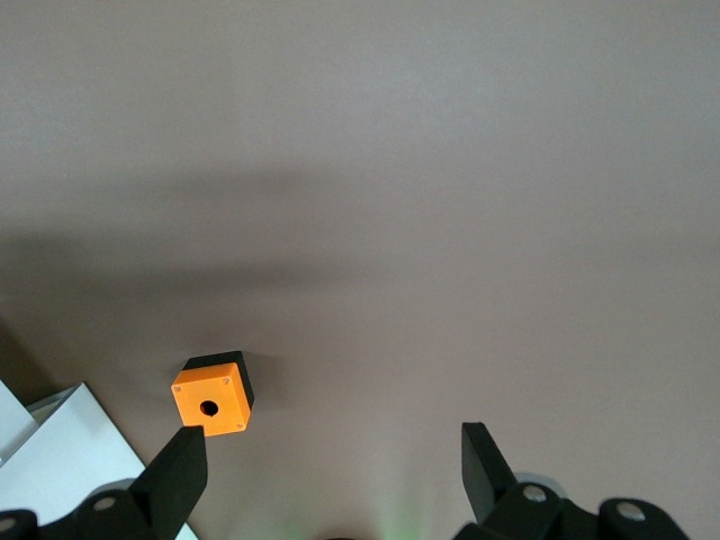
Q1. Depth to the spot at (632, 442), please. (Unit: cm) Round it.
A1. around 65 centimetres

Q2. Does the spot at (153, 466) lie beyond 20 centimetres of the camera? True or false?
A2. false

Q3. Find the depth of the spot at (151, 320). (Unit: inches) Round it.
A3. around 22 inches

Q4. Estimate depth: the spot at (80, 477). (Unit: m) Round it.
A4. around 0.50 metres

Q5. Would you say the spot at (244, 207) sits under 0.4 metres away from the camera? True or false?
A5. false

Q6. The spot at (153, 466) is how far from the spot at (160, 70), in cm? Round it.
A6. around 45 centimetres

